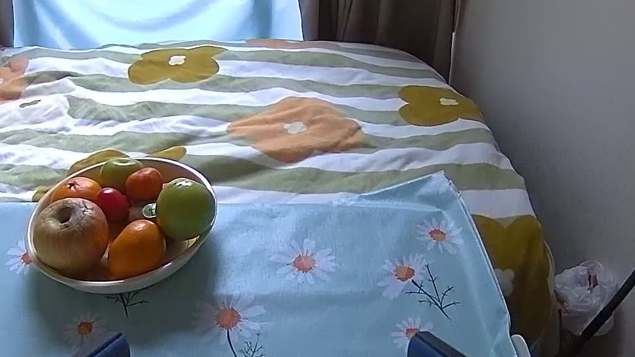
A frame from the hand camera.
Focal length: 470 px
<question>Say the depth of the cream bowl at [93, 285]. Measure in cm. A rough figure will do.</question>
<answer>38</answer>
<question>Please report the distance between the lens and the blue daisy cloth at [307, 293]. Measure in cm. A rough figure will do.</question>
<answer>42</answer>
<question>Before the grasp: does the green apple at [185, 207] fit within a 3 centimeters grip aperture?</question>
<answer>no</answer>
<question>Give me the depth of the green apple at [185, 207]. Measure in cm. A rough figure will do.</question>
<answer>41</answer>
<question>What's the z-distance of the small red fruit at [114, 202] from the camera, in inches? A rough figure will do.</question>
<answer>17</answer>
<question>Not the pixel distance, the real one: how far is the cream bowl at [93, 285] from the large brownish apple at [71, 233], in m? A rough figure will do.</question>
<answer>0.05</answer>
